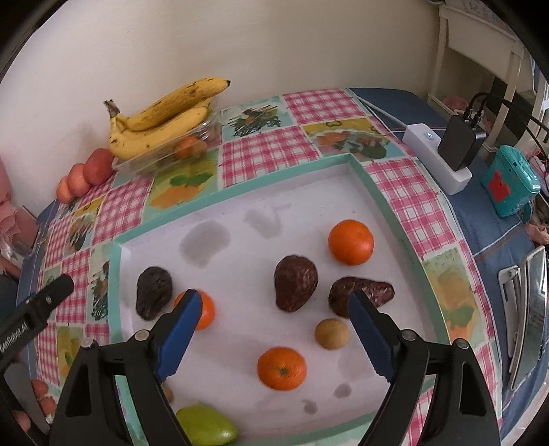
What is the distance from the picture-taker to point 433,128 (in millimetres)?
268

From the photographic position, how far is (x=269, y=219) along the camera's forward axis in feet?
0.706

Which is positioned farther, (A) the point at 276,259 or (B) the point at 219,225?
(B) the point at 219,225

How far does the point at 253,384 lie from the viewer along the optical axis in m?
0.146

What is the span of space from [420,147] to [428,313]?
0.223 m

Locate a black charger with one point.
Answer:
[462, 143]

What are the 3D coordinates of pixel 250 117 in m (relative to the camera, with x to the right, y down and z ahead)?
(-0.042, -0.212, 0.333)

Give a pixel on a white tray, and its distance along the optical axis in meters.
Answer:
[375, 193], 0.184 meters

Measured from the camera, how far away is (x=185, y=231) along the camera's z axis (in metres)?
0.225

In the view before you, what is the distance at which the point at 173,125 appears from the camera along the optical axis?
245 millimetres

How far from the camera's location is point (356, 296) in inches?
3.93

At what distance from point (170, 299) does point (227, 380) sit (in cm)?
9.7

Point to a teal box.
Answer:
(511, 181)

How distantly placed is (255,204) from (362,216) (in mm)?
114

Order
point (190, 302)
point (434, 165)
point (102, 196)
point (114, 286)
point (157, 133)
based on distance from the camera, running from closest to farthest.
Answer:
point (190, 302) → point (114, 286) → point (434, 165) → point (157, 133) → point (102, 196)

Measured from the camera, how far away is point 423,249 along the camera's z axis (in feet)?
0.583

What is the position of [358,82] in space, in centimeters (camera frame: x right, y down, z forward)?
(18.4, -33.4, 34.3)

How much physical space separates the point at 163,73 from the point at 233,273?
39.0 cm

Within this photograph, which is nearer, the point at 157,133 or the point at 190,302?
the point at 190,302

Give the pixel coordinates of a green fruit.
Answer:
(206, 425)

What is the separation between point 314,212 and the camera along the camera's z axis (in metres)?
0.210

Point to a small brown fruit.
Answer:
(332, 333)
